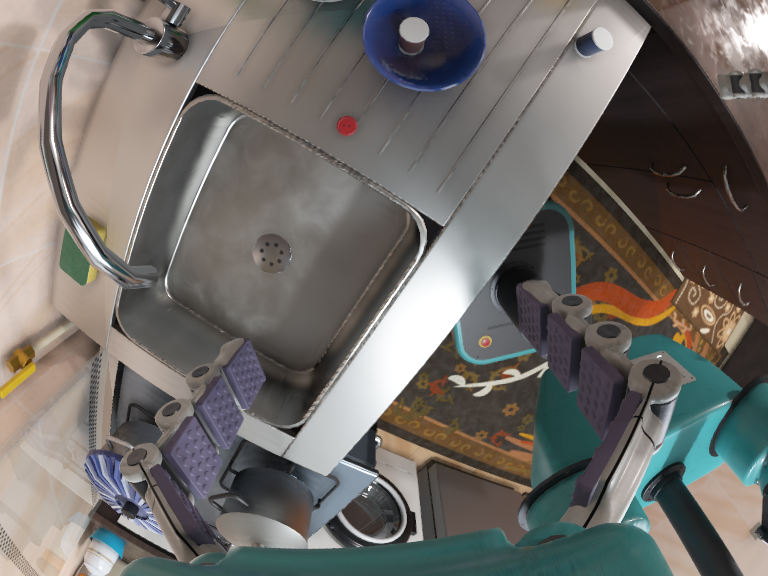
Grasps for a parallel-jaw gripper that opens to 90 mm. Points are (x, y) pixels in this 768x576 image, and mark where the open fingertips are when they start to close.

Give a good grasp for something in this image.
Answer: [[579, 26], [600, 62]]

